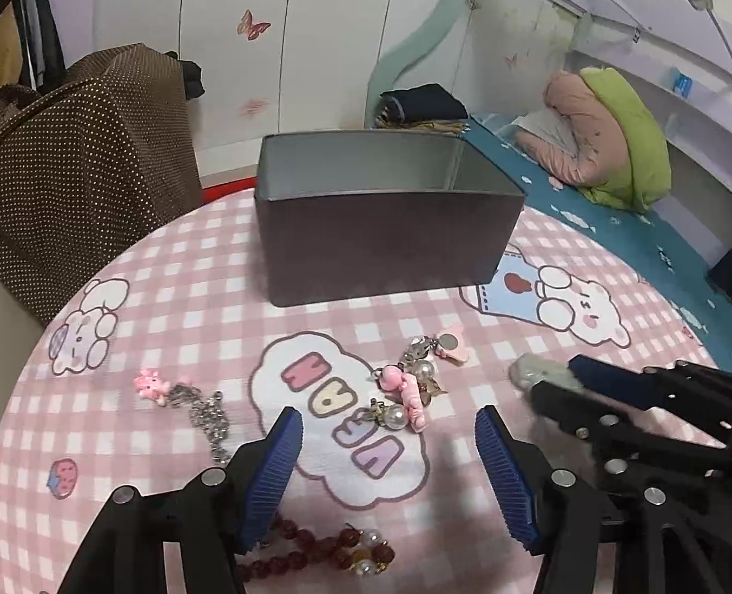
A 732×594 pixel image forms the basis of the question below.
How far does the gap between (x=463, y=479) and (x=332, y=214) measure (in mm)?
132

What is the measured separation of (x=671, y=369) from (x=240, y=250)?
0.911ft

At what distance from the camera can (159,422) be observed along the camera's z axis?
5.15 inches

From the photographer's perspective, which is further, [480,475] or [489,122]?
[489,122]

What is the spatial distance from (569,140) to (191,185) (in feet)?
4.617

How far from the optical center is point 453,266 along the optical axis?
0.194m

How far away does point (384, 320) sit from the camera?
7.31 inches

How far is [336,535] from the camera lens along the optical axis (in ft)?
0.347

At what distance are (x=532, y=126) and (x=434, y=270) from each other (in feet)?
4.761

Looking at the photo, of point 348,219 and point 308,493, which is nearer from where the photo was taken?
point 308,493

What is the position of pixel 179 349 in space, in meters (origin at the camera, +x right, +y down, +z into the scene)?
(-0.102, 0.026, 0.161)

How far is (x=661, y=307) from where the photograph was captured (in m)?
0.220

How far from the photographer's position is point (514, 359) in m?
0.172

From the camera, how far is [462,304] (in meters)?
0.198

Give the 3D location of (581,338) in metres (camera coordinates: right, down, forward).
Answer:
(0.141, 0.025, 0.186)

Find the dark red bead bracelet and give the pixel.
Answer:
(320,552)

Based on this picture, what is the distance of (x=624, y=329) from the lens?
0.196 metres

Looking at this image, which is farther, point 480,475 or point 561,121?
point 561,121
